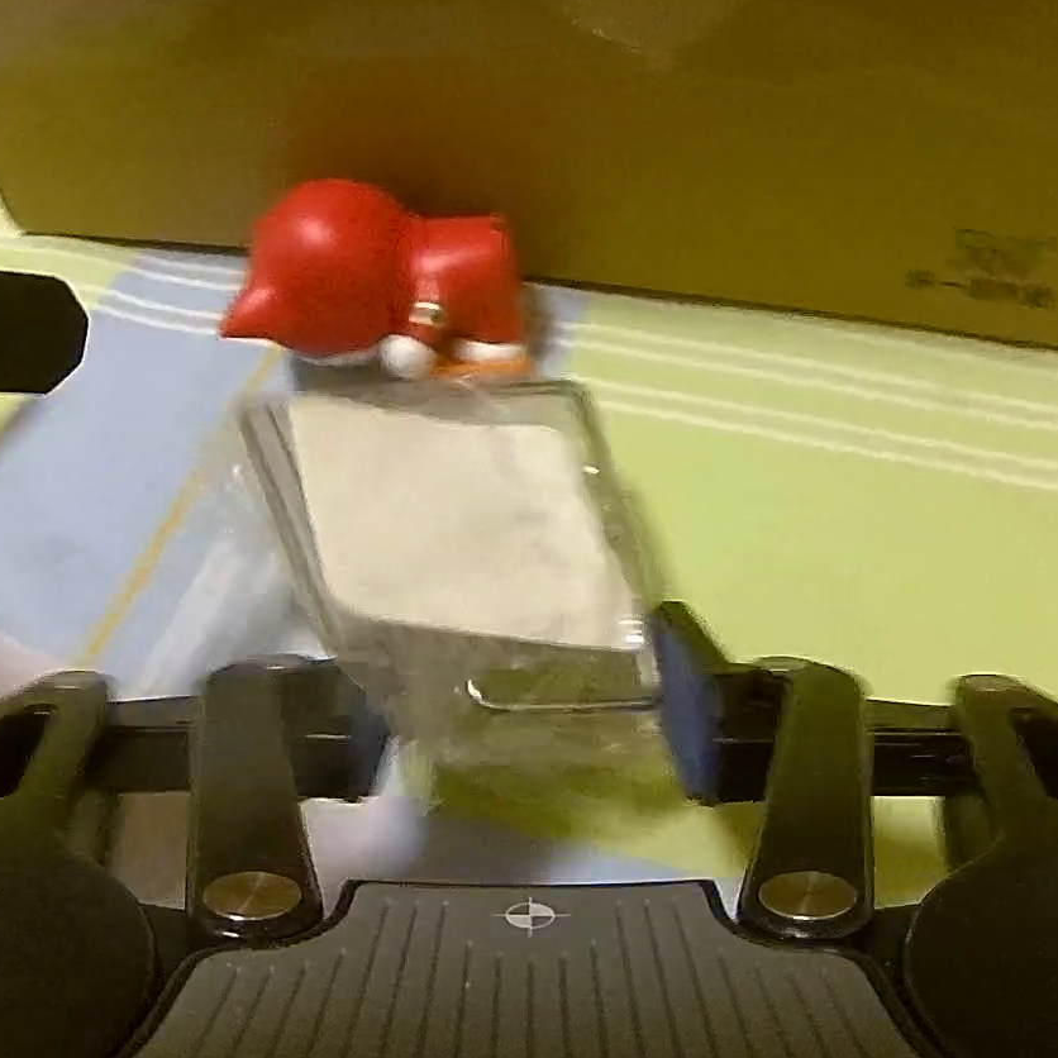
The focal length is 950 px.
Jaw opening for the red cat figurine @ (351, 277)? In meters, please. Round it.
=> Close to 0.03 meters.
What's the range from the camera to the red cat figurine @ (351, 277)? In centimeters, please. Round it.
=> The depth is 21 centimeters.
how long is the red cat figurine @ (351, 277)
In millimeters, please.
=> 66 millimeters end to end.
